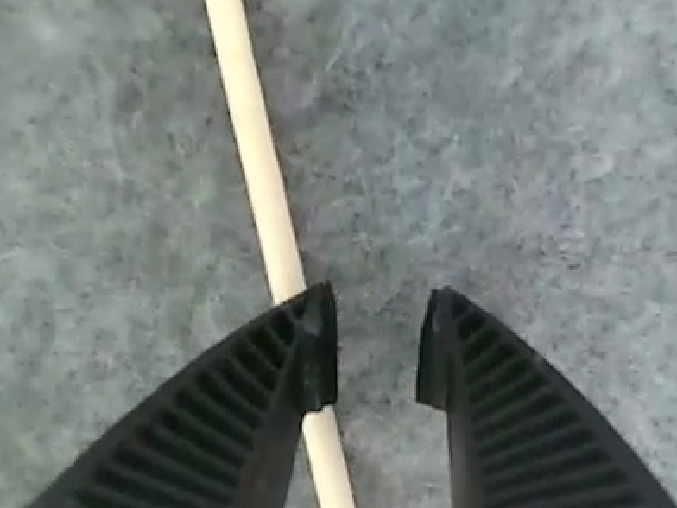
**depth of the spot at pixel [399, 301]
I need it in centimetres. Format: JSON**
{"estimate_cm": 14.6}

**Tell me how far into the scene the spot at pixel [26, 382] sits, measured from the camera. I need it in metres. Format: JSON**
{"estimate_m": 0.152}

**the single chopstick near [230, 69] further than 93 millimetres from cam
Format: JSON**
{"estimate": true}

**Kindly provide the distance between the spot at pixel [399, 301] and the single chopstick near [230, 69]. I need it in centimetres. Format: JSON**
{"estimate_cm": 5.2}

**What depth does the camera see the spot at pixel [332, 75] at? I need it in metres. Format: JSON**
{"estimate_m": 0.138}

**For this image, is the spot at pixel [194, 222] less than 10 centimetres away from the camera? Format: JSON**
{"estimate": false}

